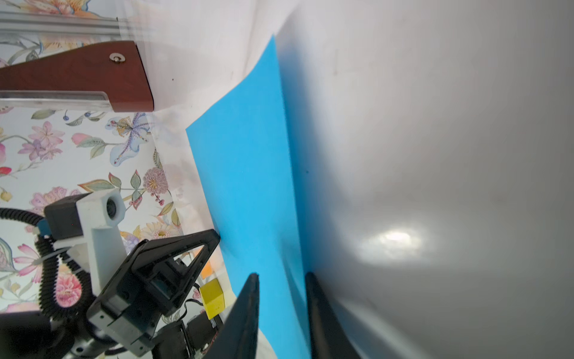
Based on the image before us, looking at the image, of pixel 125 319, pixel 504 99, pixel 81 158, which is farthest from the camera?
pixel 81 158

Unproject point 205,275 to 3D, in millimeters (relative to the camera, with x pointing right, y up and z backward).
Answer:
(-134, -176, -359)

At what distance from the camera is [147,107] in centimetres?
39.3

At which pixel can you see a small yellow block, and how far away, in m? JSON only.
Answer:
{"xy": [212, 298], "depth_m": 0.316}

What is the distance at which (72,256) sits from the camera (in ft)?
0.630

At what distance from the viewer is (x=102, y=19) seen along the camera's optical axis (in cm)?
56.7

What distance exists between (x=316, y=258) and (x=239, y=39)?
0.311 ft

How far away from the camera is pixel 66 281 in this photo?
1.935ft

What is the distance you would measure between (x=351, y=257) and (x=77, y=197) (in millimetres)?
243

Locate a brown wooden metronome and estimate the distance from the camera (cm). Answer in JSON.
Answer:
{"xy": [78, 74], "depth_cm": 32.3}

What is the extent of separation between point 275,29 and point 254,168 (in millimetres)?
61

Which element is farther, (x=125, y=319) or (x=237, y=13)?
(x=125, y=319)

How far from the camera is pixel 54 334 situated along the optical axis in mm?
186

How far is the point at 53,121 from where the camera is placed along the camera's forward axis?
55.6 centimetres

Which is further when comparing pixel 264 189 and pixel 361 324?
pixel 264 189

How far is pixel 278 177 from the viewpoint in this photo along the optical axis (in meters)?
0.091

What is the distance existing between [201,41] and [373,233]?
132mm

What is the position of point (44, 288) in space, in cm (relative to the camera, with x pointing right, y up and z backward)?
(-21.6, -10.3, -18.4)

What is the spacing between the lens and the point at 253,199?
0.400 feet
